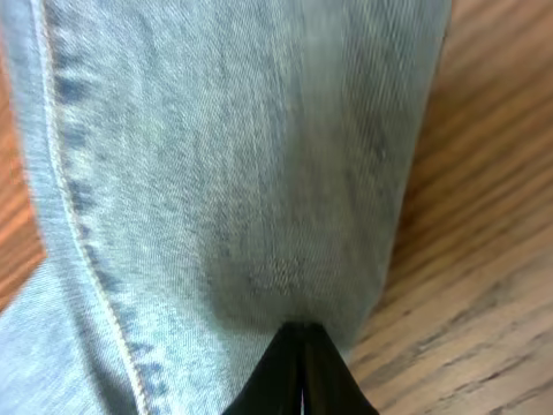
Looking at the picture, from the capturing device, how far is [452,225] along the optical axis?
8.9cm

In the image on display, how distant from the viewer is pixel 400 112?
8.6 cm

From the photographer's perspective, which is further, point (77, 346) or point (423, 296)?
point (77, 346)

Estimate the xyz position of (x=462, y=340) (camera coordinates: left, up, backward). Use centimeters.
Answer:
(-4.9, -3.5, -9.5)

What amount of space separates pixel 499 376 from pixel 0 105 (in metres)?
0.168

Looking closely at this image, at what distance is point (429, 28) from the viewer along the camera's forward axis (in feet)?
0.263

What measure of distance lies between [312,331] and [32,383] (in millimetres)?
127

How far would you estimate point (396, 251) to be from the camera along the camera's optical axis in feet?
0.311

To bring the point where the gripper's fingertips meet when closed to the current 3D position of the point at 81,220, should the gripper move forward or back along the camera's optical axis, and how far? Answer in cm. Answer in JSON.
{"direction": "forward", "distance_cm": 2.7}

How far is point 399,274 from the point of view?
3.78 inches

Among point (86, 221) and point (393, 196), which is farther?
point (86, 221)

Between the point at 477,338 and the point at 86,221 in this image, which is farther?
the point at 86,221

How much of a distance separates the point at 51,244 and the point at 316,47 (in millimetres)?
107

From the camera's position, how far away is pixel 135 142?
0.110 metres

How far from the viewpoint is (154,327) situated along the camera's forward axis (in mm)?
123

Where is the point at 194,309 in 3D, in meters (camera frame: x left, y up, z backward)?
(0.025, -0.031, -0.117)

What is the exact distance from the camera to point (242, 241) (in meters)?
0.106

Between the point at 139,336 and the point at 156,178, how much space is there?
54mm

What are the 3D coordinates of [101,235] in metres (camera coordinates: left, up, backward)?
(0.054, -0.009, -0.120)

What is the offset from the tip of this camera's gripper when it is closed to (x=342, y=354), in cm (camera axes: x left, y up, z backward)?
(-1.3, -0.8, -1.1)

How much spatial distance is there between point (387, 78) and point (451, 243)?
43 mm

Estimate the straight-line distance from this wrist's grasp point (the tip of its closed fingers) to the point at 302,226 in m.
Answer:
0.030

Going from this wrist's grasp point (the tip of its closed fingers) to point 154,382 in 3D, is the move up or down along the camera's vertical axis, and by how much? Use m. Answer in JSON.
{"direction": "down", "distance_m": 0.024}

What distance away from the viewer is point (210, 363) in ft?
0.393

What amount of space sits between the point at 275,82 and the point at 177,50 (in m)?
0.028
